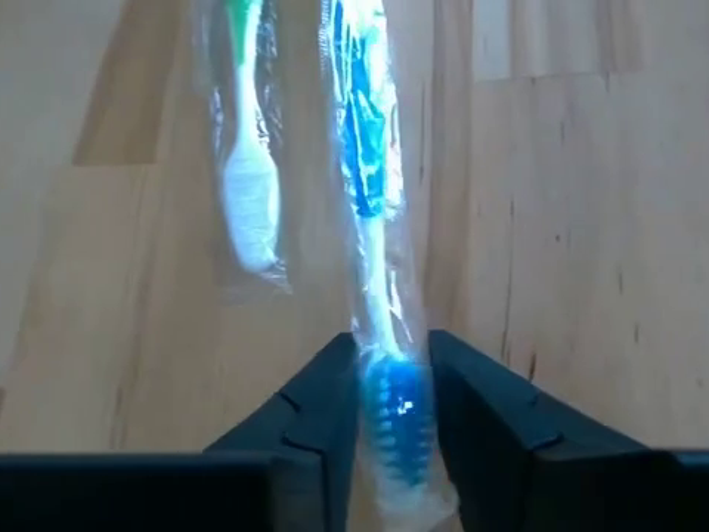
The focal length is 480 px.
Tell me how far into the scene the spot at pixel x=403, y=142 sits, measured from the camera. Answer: Roughly 5.0 in from the viewpoint.
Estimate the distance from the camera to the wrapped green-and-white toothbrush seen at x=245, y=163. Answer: 4.7 in or so.
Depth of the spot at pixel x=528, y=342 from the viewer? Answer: Looks like 4.2 in.
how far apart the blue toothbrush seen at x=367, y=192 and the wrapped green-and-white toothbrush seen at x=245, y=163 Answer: My estimate is 1.3 in.
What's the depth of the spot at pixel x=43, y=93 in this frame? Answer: It's about 6.4 in away.
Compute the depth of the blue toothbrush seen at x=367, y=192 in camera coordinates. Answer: It's 4.2 in away.
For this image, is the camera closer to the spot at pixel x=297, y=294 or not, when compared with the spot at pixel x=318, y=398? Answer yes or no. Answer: no
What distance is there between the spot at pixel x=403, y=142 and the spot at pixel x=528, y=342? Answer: Roughly 2.3 in.
